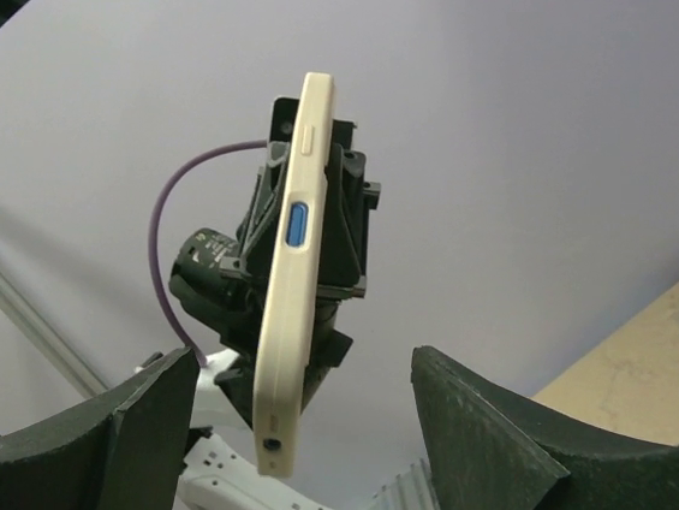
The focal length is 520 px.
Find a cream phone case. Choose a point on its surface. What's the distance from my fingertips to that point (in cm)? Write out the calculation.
Where the fingertips would meet: pixel (305, 323), depth: about 14.8 cm
Cream phone case: pixel (286, 328), depth: about 13.6 cm
Ahead = object depth - fingertip depth = 13.6 - 14.8 = -1.2 cm
Right of the fingertips: about -0.5 cm
Down from the fingertips: about -0.1 cm
Distance = sqrt(ahead^2 + right^2 + down^2) = sqrt((-1.2)^2 + (-0.5)^2 + (-0.1)^2) = 1.3 cm
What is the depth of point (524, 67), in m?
0.732
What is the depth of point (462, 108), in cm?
74.4
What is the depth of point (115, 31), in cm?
74.8
